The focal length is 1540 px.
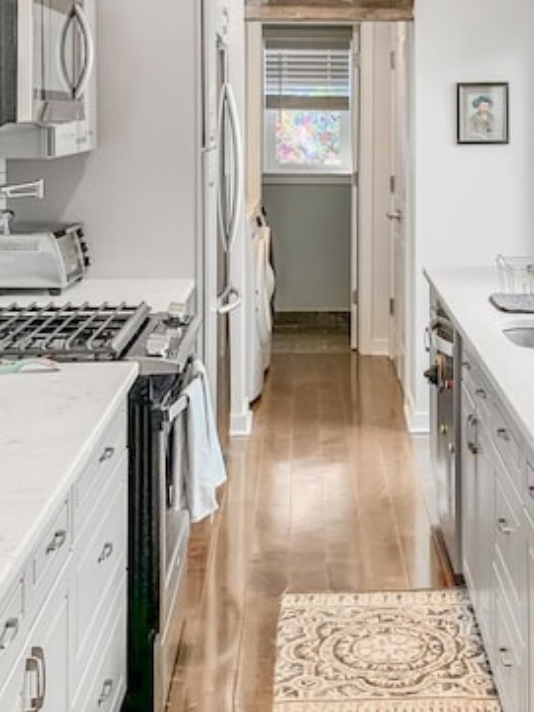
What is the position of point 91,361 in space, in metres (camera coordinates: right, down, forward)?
(-0.40, 0.01, 3.61)

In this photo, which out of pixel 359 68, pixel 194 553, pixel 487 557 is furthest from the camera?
pixel 359 68

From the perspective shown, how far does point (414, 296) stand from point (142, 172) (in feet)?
7.24

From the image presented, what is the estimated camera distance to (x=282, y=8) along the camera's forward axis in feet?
22.4

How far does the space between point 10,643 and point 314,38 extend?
8513mm

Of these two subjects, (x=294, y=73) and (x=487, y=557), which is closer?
(x=487, y=557)

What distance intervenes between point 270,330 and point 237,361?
260cm

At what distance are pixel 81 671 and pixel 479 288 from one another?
8.23ft

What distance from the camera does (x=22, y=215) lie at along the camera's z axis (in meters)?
5.33

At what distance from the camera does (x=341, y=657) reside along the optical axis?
4049 millimetres

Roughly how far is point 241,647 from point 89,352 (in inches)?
39.4

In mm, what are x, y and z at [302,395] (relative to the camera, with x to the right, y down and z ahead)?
(188, 207, 8137)

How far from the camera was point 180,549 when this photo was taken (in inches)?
162

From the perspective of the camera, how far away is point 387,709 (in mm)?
3670

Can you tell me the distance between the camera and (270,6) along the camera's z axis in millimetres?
6836

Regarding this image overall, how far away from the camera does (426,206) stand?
700cm

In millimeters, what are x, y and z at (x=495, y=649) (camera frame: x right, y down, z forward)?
(536, 690, 3598)

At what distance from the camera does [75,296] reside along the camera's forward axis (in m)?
4.87

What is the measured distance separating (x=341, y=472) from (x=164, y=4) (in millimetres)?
2054

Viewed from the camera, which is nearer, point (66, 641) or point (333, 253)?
point (66, 641)

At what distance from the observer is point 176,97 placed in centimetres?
530

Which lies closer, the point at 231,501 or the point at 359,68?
the point at 231,501

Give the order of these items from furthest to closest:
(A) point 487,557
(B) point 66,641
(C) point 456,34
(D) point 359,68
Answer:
(D) point 359,68
(C) point 456,34
(A) point 487,557
(B) point 66,641
